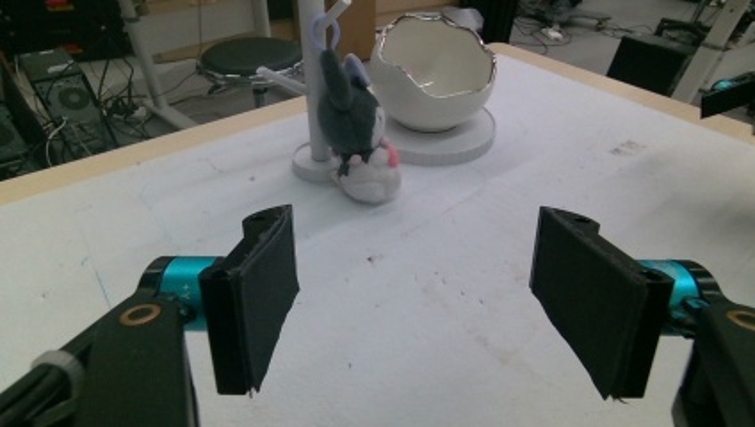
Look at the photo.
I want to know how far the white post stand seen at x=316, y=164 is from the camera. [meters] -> Maybe 0.377 m.
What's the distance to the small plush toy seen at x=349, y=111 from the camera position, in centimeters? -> About 30.1 cm from the camera.
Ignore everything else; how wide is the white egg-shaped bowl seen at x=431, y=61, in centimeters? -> The white egg-shaped bowl seen at x=431, y=61: about 12.6 cm.
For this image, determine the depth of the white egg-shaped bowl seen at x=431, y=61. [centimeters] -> Roughly 46.0 cm.
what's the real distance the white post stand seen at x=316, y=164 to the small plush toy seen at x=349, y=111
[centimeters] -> approx 9.1 cm
